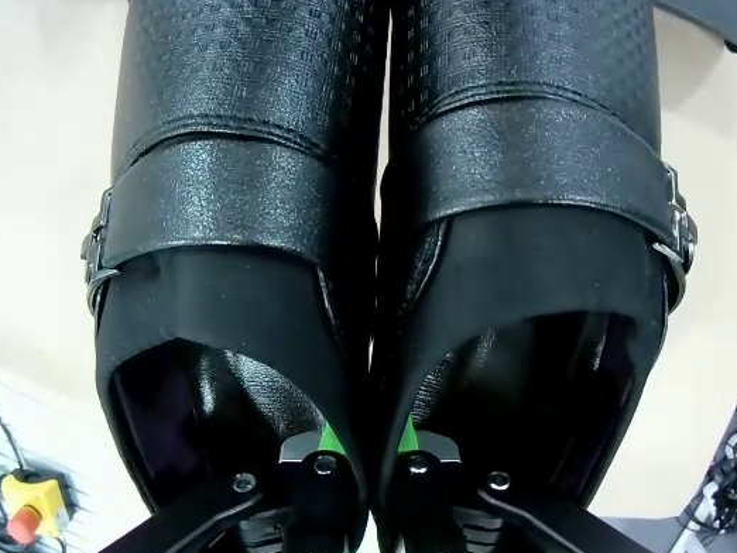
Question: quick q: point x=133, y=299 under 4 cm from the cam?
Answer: no

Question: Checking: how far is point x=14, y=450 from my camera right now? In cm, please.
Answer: Point x=14, y=450 sits about 54.8 cm away.

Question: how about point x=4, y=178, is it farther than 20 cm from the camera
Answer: yes

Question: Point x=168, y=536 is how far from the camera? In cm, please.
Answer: Depth: 7.9 cm.

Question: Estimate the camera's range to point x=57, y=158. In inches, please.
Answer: Close to 13.4 in.

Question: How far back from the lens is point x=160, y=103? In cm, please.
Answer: Maybe 9.8 cm.

